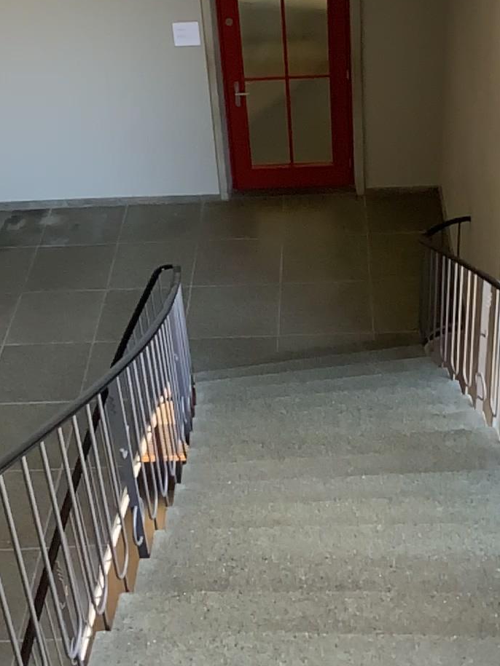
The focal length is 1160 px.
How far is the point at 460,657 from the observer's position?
3.54 meters

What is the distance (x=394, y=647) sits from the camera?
143 inches

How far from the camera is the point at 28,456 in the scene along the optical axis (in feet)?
10.4

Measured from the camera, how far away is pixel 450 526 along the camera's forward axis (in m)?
4.64

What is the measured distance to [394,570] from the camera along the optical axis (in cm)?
423

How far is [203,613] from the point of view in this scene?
3936 mm
